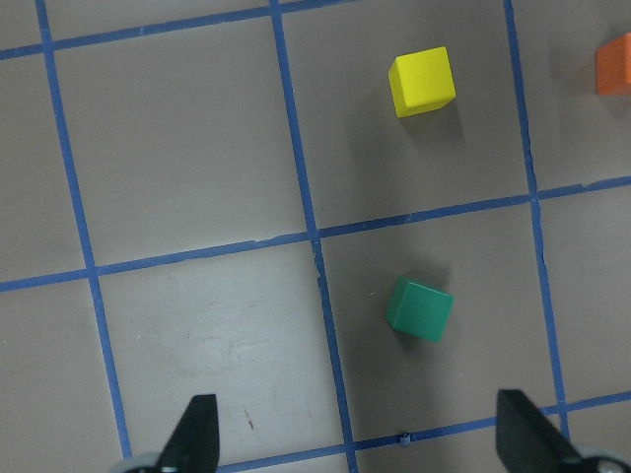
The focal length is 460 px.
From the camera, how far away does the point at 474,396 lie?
503mm

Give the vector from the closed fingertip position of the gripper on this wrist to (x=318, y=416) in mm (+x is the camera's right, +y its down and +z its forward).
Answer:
(-13, 139, 339)

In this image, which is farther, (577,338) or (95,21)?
(577,338)

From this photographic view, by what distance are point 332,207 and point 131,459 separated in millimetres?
352

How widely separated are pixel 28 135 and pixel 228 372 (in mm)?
326

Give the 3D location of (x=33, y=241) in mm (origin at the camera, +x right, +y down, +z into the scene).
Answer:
(-302, 7, 479)

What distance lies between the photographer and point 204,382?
0.494 meters

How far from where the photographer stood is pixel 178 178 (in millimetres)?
480

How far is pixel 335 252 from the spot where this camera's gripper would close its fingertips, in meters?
0.331

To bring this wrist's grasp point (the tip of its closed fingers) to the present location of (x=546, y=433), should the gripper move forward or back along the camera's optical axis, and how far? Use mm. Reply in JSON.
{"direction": "back", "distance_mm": 44}

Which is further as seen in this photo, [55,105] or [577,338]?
[577,338]

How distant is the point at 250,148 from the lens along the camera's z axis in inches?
18.91

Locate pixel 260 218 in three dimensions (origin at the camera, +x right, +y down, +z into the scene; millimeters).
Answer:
(-63, -19, 485)

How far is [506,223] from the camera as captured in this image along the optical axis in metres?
0.493

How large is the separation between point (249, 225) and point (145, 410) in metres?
0.231

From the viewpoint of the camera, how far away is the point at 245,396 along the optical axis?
496 millimetres

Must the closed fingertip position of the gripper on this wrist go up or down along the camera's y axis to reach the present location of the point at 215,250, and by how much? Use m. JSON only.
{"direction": "up", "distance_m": 0.042}

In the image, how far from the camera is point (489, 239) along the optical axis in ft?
1.619

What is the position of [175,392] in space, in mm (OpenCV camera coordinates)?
(-157, 170, 493)

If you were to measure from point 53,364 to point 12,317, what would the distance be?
6.6 cm

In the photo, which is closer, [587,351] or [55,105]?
[55,105]

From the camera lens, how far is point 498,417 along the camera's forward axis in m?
0.144

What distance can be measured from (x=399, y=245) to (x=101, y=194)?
0.321 meters

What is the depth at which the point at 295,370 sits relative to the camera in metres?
0.496

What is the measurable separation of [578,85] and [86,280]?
564mm
